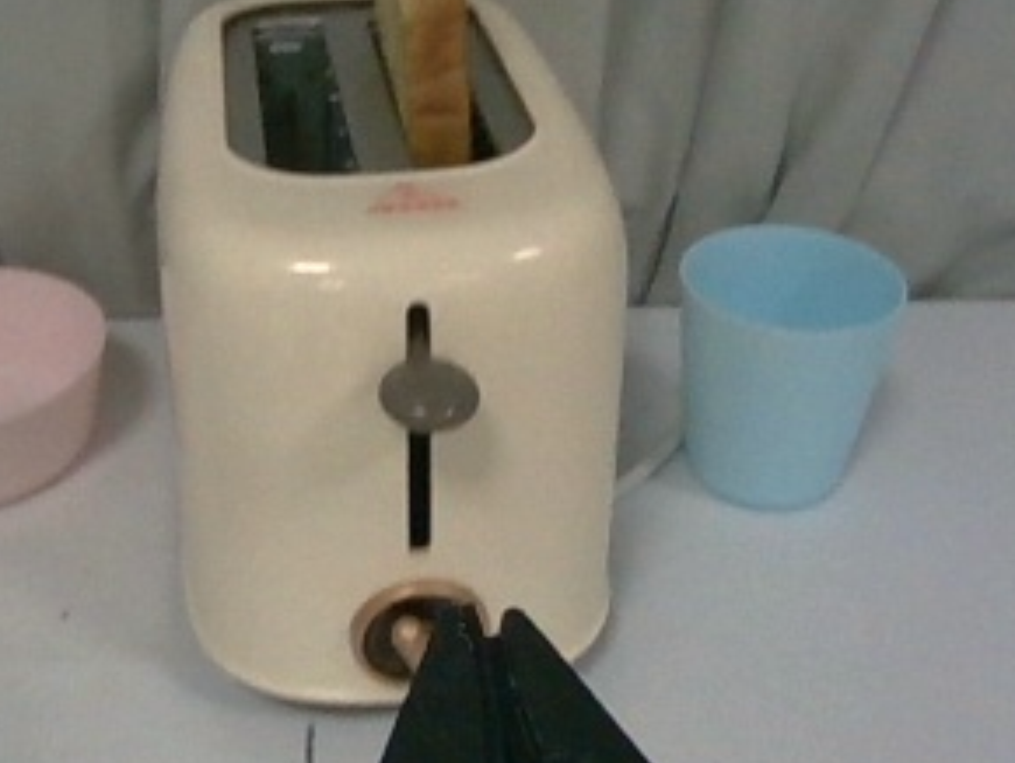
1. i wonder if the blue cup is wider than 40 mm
Yes.
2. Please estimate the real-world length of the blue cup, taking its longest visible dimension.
103 mm.
